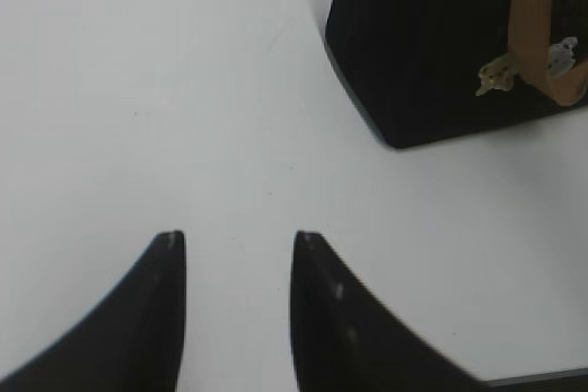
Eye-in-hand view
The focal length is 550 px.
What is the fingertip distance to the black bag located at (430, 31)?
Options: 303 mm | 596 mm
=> 303 mm
